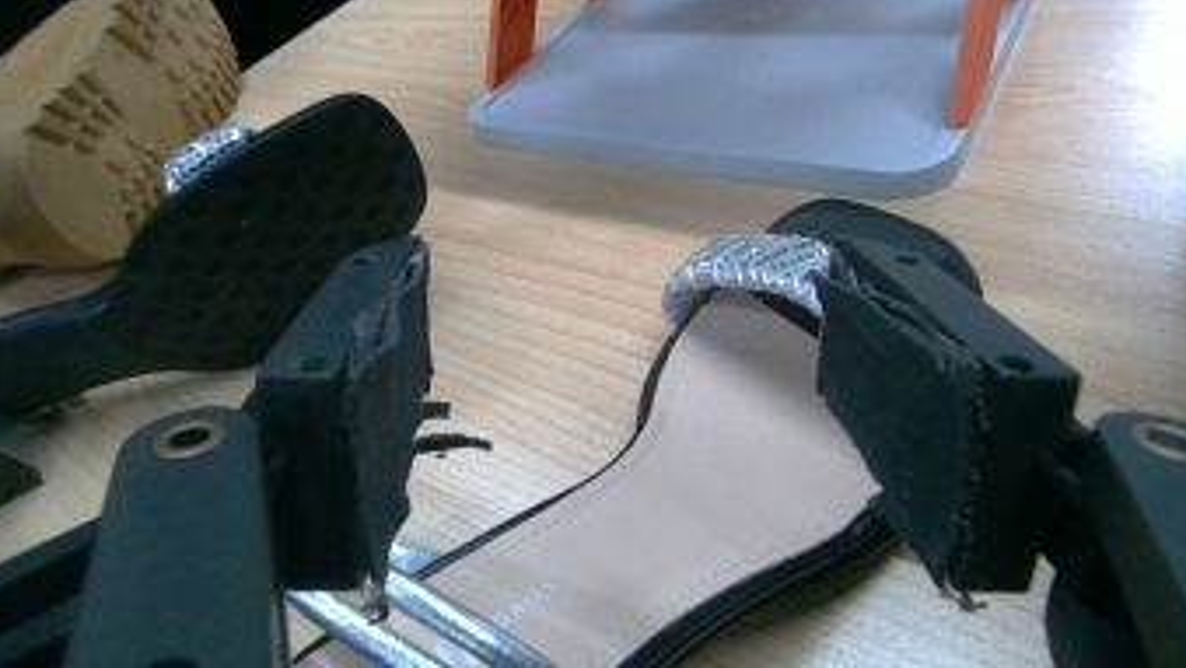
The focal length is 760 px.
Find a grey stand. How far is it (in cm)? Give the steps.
Position in the image: (799, 40)
Endpoints: (491, 13), (1026, 13)
Size in the image = 1026 − 491 = 535 px
Physical size ≈ 25.6 cm
Depth = focal length × physical size / size in the image = 760 × 25.6 / 535 = 36.4 cm
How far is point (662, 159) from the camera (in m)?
0.33
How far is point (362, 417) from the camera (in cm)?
7.2
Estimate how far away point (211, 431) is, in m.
0.07
